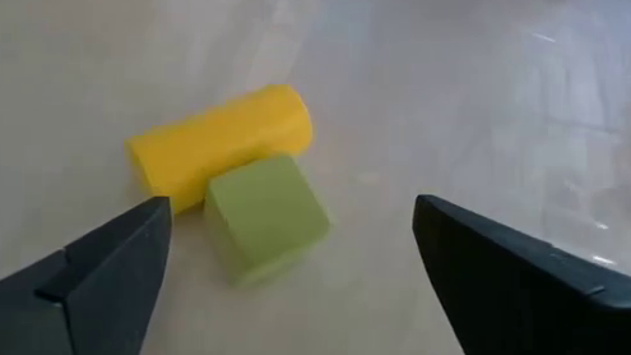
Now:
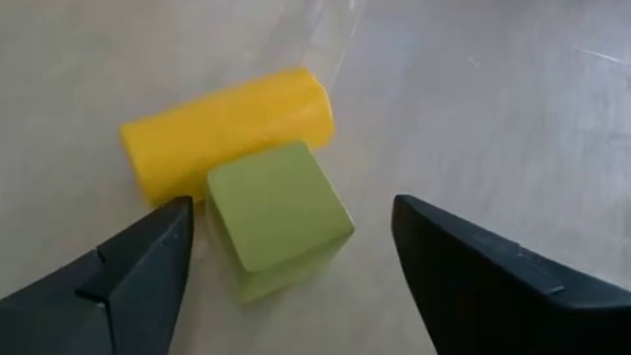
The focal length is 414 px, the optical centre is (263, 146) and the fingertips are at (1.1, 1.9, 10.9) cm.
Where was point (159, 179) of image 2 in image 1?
[167, 187]
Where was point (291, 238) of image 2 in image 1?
[283, 237]
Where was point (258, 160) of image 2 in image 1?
[252, 171]
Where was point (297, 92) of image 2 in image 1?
[281, 107]
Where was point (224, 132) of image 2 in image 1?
[221, 145]
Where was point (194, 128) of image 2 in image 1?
[195, 142]
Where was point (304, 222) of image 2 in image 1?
[293, 224]
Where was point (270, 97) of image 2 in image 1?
[259, 113]
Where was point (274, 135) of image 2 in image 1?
[262, 147]
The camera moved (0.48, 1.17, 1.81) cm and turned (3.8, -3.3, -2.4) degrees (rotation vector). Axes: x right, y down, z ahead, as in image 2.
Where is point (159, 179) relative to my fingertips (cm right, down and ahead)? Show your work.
Same point in image 1: (167, 187)
Lens distortion: small
With the camera's turn undone = (167, 187) rotated by (-3.8, 3.3, 2.4) degrees = (189, 211)
Shift in y = 211 − 179 = 32 px
Pixels from centre = 211 − 146 = 65 px
Depth = (focal length × move down − pixels from centre × move ahead) / shift = (414 × 1.17 − 65 × 1.81) / 32 = (484.38 − 117.65) / 32 = 366.73 / 32 = 11.5 cm
Right of the camera = (x − centre x) × depth / focal length = (159 − 263) × 11.5 / 414 = -2.9 cm
Down from the camera = (y − centre y) × depth / focal length = (179 − 146) × 11.5 / 414 = 0.9 cm
From the fingertips = (right, down, depth) − fingertips = (-2.9, 0.9, 11.5) − (1.1, 1.9, 10.9) = (-4.0, -1.0, 0.6) cm
Between the fingers? maybe
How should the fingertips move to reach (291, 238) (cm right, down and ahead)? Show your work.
Same point in image 1: (283, 237)
Lens distortion: small
With the camera's turn undone = (283, 237) rotated by (-3.8, 3.3, 2.4) degrees = (303, 268)
Shift in y = 268 − 238 = 30 px
Pixels from centre = 268 − 146 = 122 px
Depth = (focal length × move down − pixels from centre × move ahead) / shift = (414 × 1.17 − 122 × 1.81) / 30 = (484.38 − 220.82) / 30 = 263.56 / 30 = 8.8 cm
Right of the camera = (x − centre x) × depth / focal length = (291 − 263) × 8.8 / 414 = 0.6 cm
Down from the camera = (y − centre y) × depth / focal length = (238 − 146) × 8.8 / 414 = 2.0 cm
From the fingertips = (right, down, depth) − fingertips = (0.6, 2.0, 8.8) − (1.1, 1.9, 10.9) = (-0.5, 0.1, -2.1) cm
Between the fingers? yes
